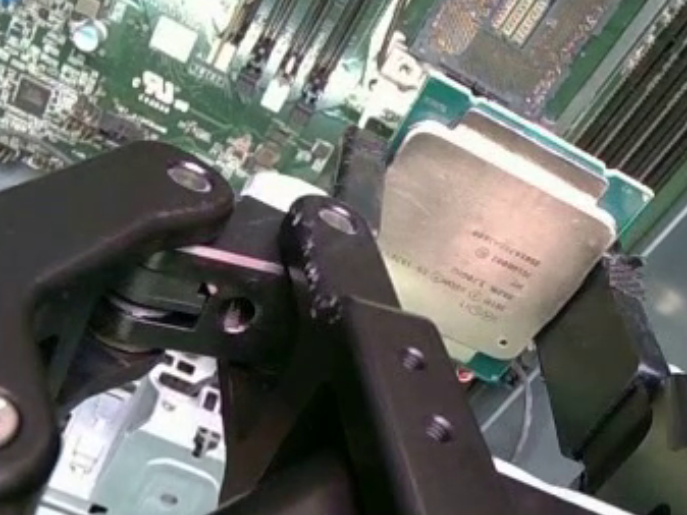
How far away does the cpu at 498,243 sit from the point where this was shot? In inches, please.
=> 5.7 in.
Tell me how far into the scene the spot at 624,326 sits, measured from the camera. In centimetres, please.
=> 13.2 cm.
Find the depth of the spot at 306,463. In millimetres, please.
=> 79 mm.
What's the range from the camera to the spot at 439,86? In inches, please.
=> 5.3 in.
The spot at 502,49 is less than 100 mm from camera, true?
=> No.
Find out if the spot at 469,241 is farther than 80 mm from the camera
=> Yes.
